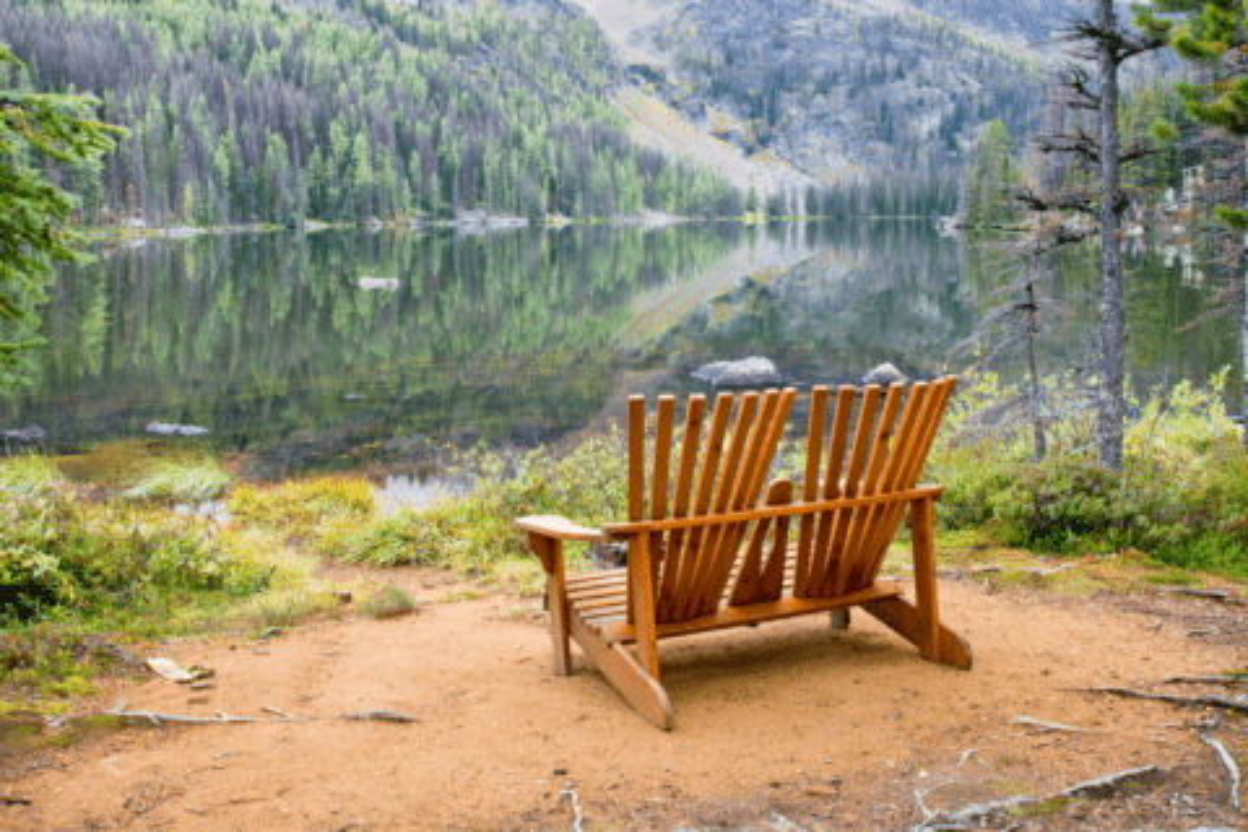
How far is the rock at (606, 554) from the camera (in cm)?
784.0
